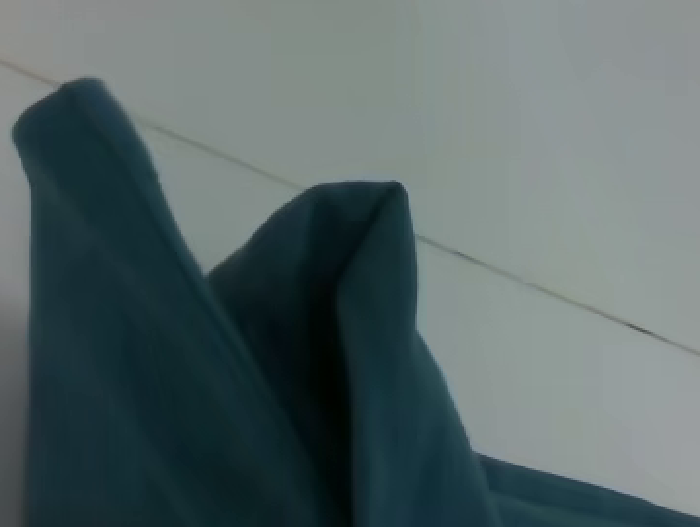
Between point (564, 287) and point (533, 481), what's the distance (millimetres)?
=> From point (564, 287) to point (533, 481) it is 126 mm.
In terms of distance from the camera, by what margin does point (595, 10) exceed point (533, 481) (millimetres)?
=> The offset in depth of point (595, 10) relative to point (533, 481) is 355 mm.
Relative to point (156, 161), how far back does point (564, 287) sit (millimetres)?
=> Compared with point (156, 161), point (564, 287) is farther from the lens by 140 mm.
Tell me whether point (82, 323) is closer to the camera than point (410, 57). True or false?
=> true
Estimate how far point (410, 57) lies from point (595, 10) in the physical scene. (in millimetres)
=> Point (595, 10) and point (410, 57) sit about 262 mm from each other.
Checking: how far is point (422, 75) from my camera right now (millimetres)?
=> From where the picture was taken, point (422, 75) is about 539 mm away.
